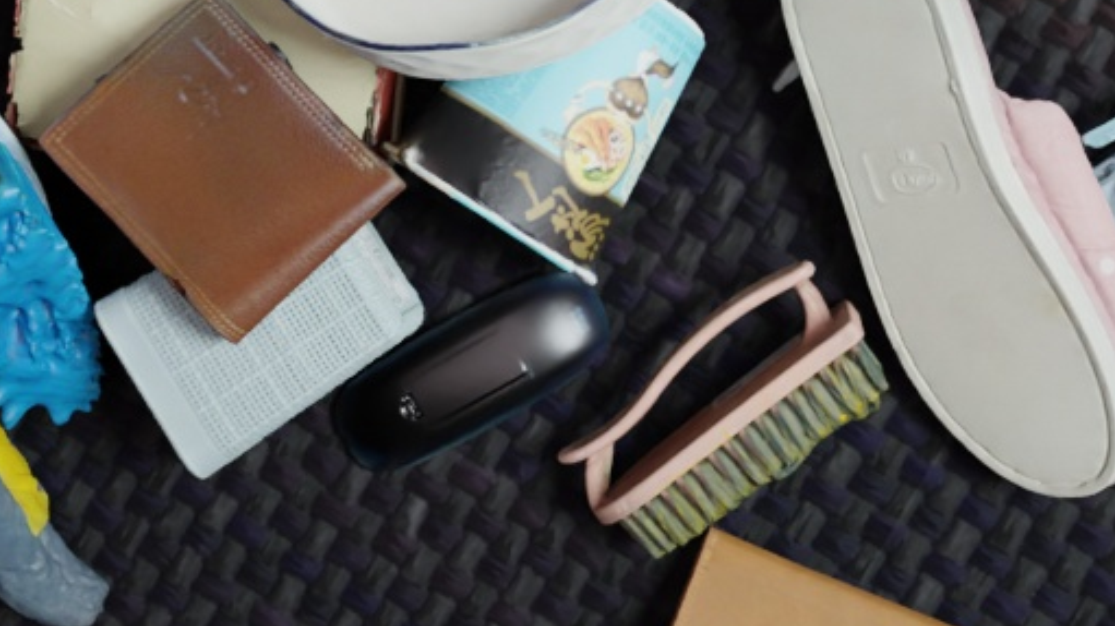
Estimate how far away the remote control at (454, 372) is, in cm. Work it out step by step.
Edge pixels: (343, 441), (601, 299)
Physical size across the line of sight ≈ 13.4 cm
Size in the image = √((601 − 343)² + (441 − 299)²) = 294 px
Focal length ≈ 2000 px
Distance from the camera = focal length × physical size / size in the image = 2000 × 13.4 / 294 = 91.2 cm
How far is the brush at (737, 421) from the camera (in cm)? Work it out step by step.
Edge pixels: (591, 511), (858, 313)
Physical size across the line of sight ≈ 14.6 cm
Size in the image = √((858 − 591)² + (511 − 313)²) = 332 px
Distance from the camera = focal length × physical size / size in the image = 2000 × 14.6 / 332 = 88.0 cm
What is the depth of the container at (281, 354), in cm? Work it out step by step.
Edge pixels: (142, 400), (389, 249)
Physical size across the line of sight ≈ 12.9 cm
Size in the image = √((389 − 142)² + (400 − 249)²) = 289 px
Distance from the camera = focal length × physical size / size in the image = 2000 × 12.9 / 289 = 89.3 cm
